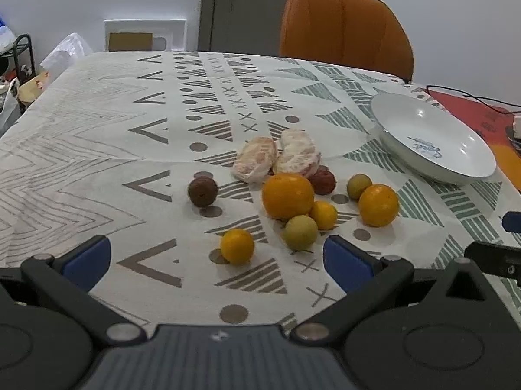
Operator: I'm wondering how far the small yellow citrus @ (324,215) is from the dark purple fruit @ (203,191).
Robot: 10.2 centimeters
Operator: I'm wondering how far the patterned tablecloth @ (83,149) is from the small orange @ (237,246).
Robot: 19.3 centimeters
Operator: I'm wondering how far the yellow-green fruit @ (301,233) is from the large orange @ (287,196).
Robot: 3.2 centimeters
Operator: Does the small orange @ (237,246) measure less than 4 centimeters from side to side? Return a boolean.
Robot: True
Operator: How wide does the hand have to open to take the dark purple fruit @ (203,191)?
Robot: 2.4 centimeters
Operator: How far from the camera would you say the yellow-green fruit @ (301,233) is?
Robot: 23.3 centimeters
